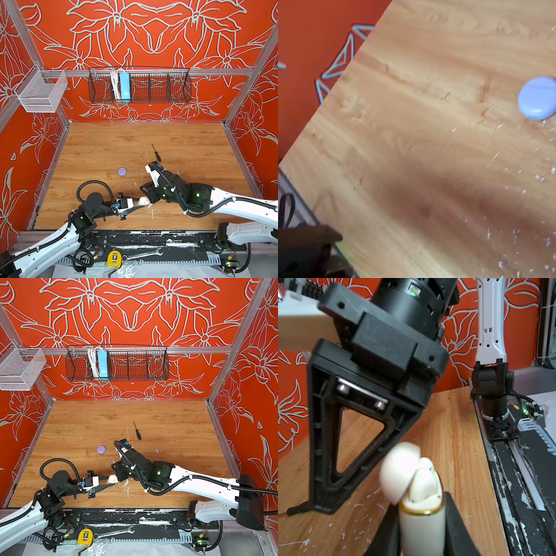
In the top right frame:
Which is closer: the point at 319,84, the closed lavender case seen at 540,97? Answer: The closed lavender case seen at 540,97 is closer to the camera.
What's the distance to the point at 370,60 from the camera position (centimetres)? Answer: I'd say 55.6 centimetres.
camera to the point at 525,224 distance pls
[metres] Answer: About 0.266 metres from the camera.
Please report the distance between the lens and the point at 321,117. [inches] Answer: The camera is 22.3 inches from the point at 321,117.
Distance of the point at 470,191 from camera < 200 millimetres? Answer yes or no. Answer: no
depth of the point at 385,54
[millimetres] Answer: Its depth is about 539 millimetres.
